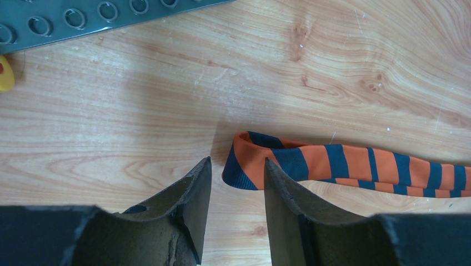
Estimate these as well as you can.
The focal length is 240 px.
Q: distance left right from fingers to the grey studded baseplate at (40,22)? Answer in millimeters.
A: From here, 96 millimeters left.
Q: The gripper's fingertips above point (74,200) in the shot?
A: Yes.
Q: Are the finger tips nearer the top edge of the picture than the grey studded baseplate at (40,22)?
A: No.
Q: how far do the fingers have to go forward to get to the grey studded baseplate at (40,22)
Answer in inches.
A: Roughly 1.4 inches ahead of the tips.
